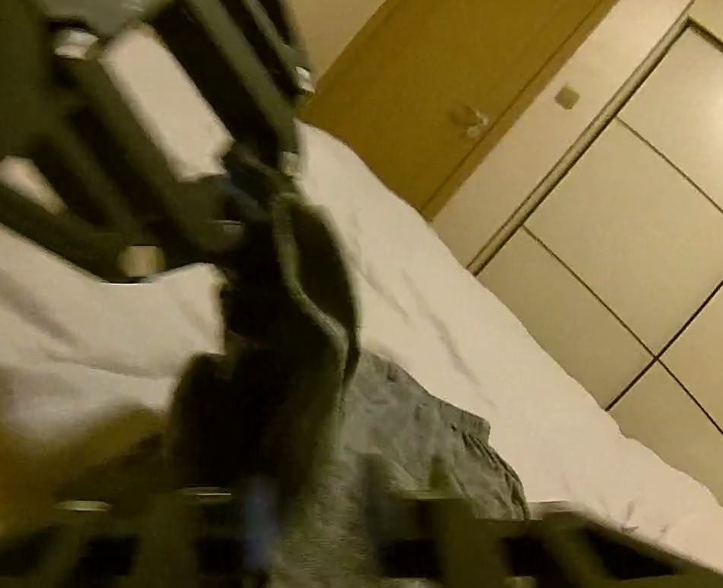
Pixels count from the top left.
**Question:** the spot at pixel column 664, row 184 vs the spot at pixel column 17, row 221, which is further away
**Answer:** The spot at pixel column 664, row 184.

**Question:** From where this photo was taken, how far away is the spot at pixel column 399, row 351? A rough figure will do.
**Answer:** 53 cm.

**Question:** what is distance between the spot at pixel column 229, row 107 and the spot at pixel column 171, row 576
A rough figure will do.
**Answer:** 10 cm.

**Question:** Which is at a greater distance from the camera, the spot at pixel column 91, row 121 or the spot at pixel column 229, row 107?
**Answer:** The spot at pixel column 229, row 107.

